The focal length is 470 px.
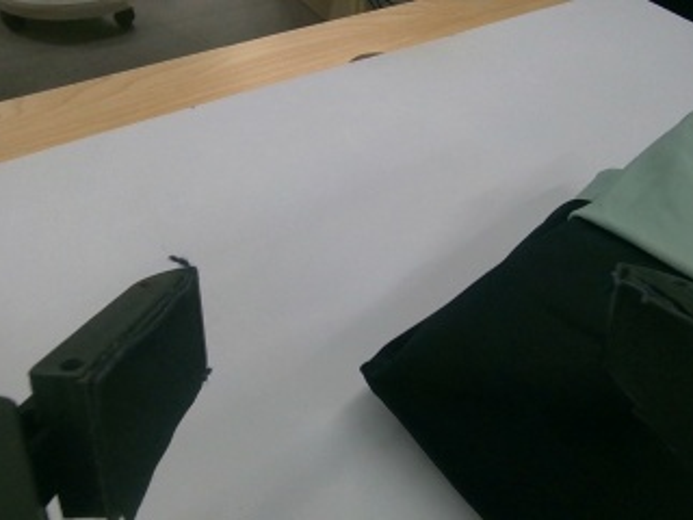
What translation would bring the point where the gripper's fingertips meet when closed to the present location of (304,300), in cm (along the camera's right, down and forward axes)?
(-2.9, 1.0, 8.6)

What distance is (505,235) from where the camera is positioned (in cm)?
22.7

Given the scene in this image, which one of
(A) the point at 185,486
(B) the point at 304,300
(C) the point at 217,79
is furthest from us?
(C) the point at 217,79

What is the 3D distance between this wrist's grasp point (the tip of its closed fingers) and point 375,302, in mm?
88

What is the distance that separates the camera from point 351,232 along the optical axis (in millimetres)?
224

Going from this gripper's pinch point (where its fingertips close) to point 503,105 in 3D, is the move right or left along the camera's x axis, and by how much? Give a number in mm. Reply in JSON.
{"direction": "right", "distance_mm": 88}

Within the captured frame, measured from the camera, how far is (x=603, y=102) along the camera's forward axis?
0.30 meters

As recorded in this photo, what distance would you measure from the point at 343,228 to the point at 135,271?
95 mm

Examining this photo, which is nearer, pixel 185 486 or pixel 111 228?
pixel 185 486

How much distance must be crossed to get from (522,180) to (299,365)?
0.16 m

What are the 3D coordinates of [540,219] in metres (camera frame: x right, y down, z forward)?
(0.097, -0.020, 0.234)

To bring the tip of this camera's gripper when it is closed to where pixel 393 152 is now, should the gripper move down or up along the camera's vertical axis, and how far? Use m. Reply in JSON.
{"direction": "up", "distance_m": 0.067}

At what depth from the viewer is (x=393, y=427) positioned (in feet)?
0.55

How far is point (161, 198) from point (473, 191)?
158 mm

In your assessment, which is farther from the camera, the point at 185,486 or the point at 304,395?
the point at 304,395

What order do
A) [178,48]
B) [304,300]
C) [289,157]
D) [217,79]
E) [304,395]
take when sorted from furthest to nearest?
[178,48] → [217,79] → [289,157] → [304,300] → [304,395]

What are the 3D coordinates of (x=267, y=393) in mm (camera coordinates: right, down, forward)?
(-29, 49, 174)

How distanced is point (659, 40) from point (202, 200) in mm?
365

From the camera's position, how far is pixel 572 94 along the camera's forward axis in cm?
30.6

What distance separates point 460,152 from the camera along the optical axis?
0.26m

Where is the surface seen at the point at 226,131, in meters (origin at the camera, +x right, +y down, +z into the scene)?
(-0.068, -0.073, 0.268)

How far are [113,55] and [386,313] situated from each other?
158.0 cm

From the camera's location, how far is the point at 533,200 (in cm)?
24.3

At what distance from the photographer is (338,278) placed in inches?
8.15

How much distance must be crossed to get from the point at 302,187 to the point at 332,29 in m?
0.21

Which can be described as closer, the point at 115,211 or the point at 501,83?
the point at 115,211

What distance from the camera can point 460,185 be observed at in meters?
0.25
